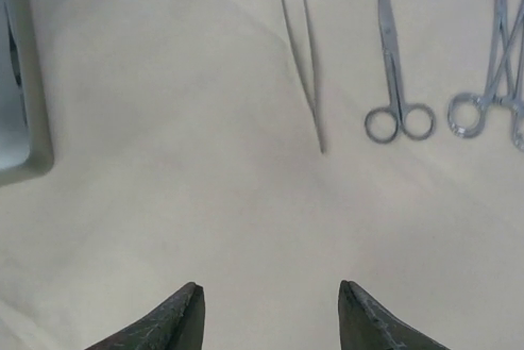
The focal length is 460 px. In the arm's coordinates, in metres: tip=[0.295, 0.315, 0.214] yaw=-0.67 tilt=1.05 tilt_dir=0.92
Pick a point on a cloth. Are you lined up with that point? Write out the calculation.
Cloth: pixel (503, 244)
Where the gripper would land if it went straight down: (283, 301)
Error right in the image ~ 0.161 m
Error up in the image ~ 0.040 m
Image right, in the arm's axes = (cos(yaw), sin(yaw)) = (cos(-0.67), sin(-0.67)) = (0.784, -0.621)
Image up, in the arm's axes = (-sin(yaw), cos(yaw)) = (0.621, 0.784)
Move = error right * image right + error up * image up = 0.161 * (0.784, -0.621) + 0.040 * (0.621, 0.784) = (0.151, -0.069) m
Target = tip + move = (0.295, 0.315) + (0.151, -0.069) = (0.446, 0.246) m
Length of the move = sqrt(0.151**2 + (-0.069)**2) = 0.166 m
Lined up (within 0.02 m)? 0.166 >= 0.02, so no
